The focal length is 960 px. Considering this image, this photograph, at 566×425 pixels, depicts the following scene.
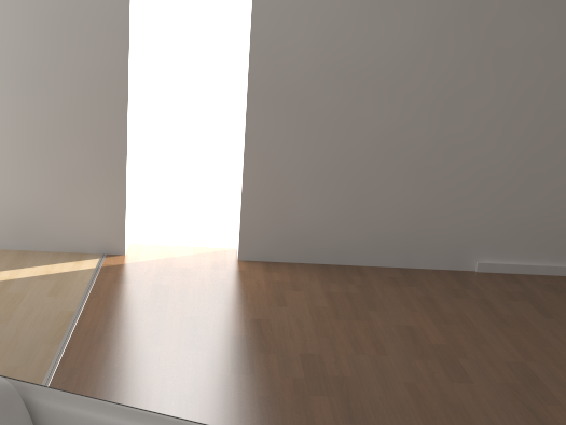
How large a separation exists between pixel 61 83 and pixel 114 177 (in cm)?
63

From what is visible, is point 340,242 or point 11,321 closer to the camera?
point 11,321

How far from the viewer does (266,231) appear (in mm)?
5920

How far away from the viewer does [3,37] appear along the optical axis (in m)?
5.57

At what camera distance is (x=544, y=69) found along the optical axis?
5.82 metres

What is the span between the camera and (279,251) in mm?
5952

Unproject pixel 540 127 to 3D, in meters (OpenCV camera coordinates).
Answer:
(1.55, -0.51, 5.89)

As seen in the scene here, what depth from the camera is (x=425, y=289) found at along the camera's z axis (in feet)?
18.3

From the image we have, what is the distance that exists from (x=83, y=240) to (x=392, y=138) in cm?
199

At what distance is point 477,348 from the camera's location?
4618 millimetres

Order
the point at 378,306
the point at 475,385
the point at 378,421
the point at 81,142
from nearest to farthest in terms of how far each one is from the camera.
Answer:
the point at 378,421
the point at 475,385
the point at 378,306
the point at 81,142

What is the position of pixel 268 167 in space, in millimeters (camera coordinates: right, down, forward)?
(-87, -268, 5837)

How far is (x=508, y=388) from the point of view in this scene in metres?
4.14

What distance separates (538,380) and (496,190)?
1919 mm

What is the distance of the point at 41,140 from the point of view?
18.7 ft

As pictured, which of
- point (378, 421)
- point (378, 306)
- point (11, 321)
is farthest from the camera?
point (378, 306)

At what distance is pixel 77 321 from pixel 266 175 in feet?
5.61

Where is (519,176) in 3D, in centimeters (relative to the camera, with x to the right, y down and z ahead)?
(144, -22, 595)

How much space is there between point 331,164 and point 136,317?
1.72 metres

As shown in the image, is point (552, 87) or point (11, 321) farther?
point (552, 87)

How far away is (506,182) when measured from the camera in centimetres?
596

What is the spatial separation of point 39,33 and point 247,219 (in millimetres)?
1638

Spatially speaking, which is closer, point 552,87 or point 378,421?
point 378,421
